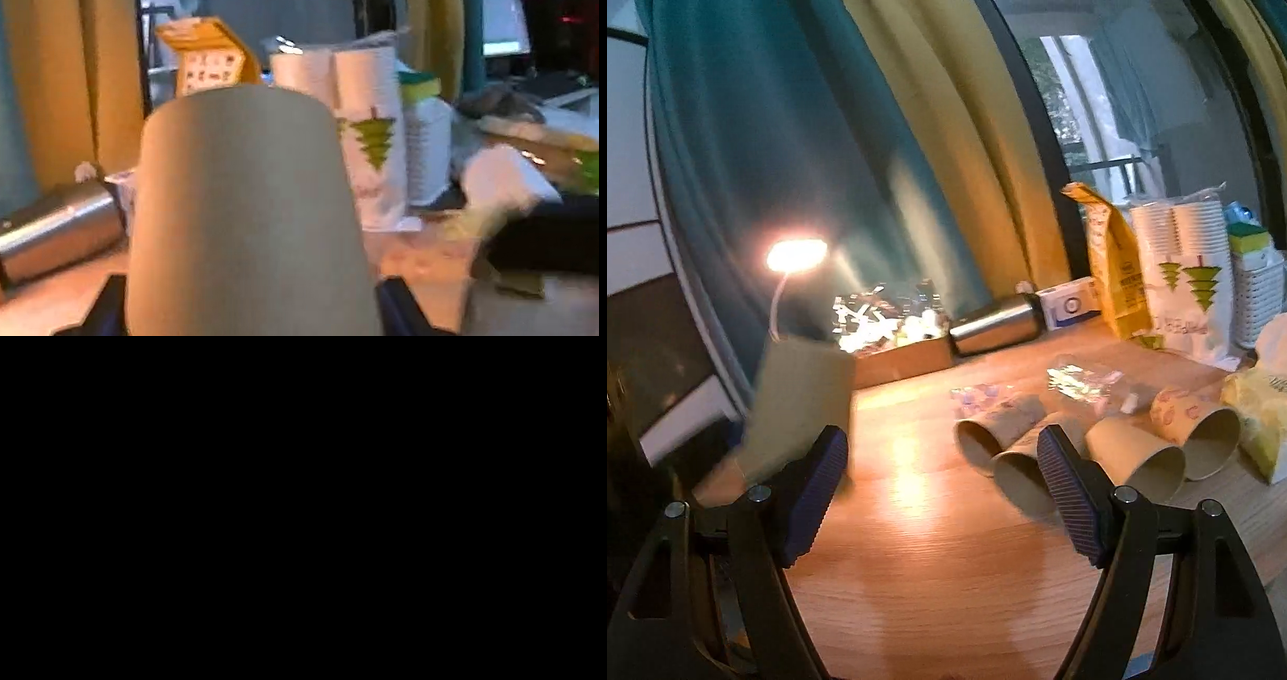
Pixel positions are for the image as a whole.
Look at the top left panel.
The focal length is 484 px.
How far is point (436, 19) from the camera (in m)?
1.246
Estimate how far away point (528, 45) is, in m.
1.674
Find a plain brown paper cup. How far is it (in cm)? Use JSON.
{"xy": [256, 287], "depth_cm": 8.7}
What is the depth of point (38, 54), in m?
0.495
